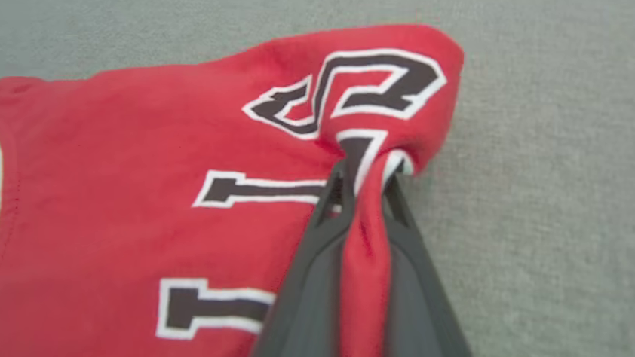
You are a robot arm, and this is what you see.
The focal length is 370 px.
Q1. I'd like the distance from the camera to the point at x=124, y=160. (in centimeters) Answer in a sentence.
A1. It's 14.5 cm away.

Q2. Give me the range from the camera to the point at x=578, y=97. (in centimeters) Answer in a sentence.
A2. Its depth is about 14.2 cm.

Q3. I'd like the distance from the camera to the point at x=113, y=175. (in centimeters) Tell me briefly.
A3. Depth: 14.1 cm.

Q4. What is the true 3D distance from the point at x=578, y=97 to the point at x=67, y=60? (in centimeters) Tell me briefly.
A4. Best guess: 27.7 cm.

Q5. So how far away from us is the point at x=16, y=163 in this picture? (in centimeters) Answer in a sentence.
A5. That's 15.5 cm.

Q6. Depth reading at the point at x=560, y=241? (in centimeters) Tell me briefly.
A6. Roughly 10.9 cm.

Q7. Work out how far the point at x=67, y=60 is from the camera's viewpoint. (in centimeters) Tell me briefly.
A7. Close to 23.0 cm.

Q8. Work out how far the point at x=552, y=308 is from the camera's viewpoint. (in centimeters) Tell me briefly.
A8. About 9.9 cm from the camera.

